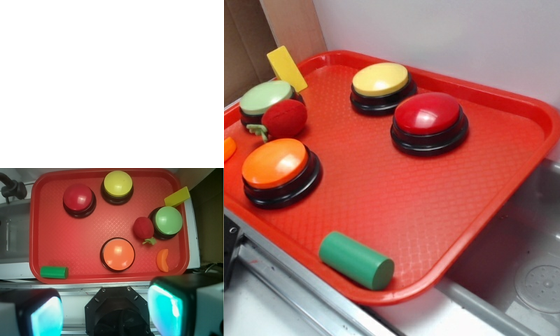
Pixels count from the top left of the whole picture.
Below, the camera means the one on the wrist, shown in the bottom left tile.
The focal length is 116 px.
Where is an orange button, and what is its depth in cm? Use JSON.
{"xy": [118, 254], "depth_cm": 26.4}
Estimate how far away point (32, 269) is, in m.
0.28
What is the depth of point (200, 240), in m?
0.30
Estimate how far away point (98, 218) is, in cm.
30.4
